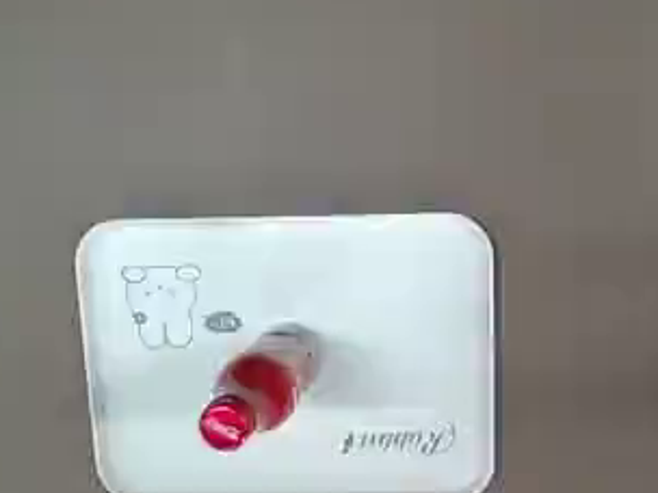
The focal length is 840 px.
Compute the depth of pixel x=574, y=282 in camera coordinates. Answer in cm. 60.2 centimetres
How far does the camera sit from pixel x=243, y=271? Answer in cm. 63.8 centimetres
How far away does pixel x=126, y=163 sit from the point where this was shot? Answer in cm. 64.6 centimetres
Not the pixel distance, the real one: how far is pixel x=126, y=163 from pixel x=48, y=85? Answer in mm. 77 millimetres
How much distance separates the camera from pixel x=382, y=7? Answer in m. 0.609 metres
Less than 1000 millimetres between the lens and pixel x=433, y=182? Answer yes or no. yes
